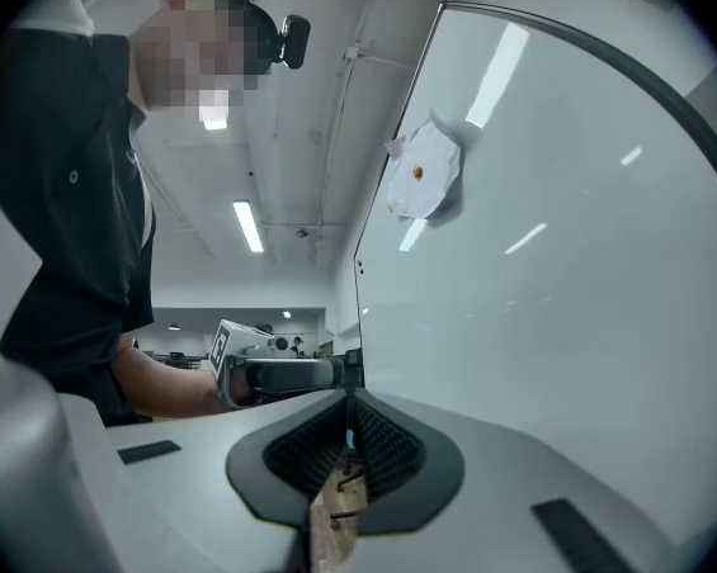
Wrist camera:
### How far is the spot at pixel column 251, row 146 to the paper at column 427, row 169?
236.4 centimetres

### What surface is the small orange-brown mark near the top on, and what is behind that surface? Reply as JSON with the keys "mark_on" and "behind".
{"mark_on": "white crumpled paper", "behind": "whiteboard"}

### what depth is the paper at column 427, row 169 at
36.3 centimetres

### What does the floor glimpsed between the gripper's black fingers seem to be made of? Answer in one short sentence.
It seems to be made of wood or a wood-look material.

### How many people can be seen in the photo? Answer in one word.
One

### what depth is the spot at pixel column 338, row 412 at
8.7 centimetres

